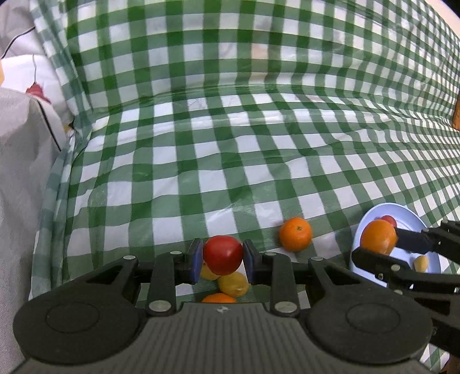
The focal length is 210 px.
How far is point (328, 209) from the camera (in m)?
0.266
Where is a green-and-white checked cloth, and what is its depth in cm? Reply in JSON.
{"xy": [233, 117], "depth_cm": 34.7}
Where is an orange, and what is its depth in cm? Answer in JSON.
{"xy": [296, 234], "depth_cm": 22.3}
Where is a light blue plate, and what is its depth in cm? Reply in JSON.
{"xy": [406, 218], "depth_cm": 24.1}
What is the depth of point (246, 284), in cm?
19.8
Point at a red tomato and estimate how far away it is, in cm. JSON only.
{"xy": [222, 252], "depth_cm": 14.2}
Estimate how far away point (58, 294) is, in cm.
5.2
